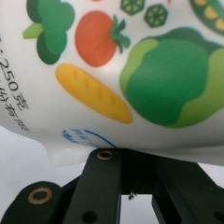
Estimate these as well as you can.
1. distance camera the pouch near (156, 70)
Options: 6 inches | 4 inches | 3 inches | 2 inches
2 inches
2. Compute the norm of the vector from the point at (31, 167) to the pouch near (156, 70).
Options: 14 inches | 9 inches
9 inches
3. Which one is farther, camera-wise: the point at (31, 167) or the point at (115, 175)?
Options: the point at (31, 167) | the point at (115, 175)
the point at (31, 167)
